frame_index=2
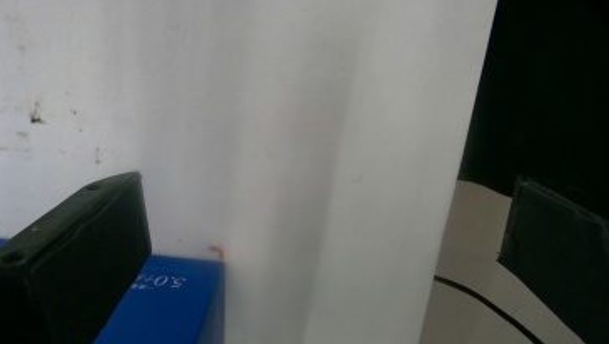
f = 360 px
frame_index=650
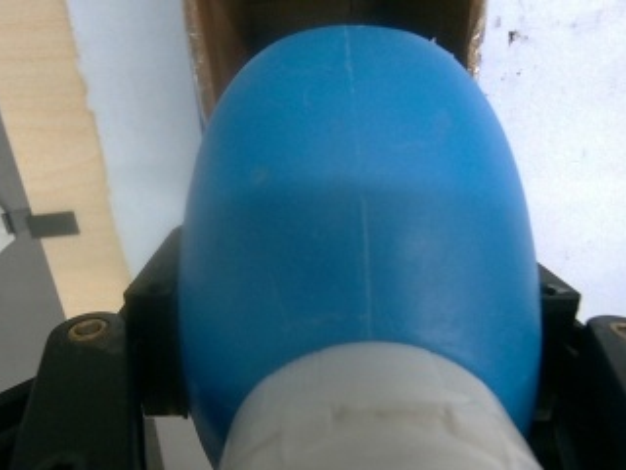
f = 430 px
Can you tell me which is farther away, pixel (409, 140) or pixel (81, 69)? pixel (81, 69)
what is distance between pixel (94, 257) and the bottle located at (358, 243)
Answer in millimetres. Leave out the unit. 363
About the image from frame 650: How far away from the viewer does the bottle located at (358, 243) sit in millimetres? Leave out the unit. 65
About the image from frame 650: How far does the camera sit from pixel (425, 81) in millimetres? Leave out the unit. 75
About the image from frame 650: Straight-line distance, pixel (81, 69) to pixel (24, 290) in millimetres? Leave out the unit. 1013
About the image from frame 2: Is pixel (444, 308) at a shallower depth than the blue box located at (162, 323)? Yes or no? No.
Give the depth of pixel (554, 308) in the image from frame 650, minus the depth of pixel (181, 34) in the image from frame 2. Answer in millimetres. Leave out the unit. -117
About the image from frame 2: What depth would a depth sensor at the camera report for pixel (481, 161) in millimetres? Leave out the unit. 362
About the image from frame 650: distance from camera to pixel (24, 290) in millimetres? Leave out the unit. 1077
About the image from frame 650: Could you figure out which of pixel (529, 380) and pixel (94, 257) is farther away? pixel (94, 257)
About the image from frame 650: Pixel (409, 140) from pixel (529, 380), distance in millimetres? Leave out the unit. 44
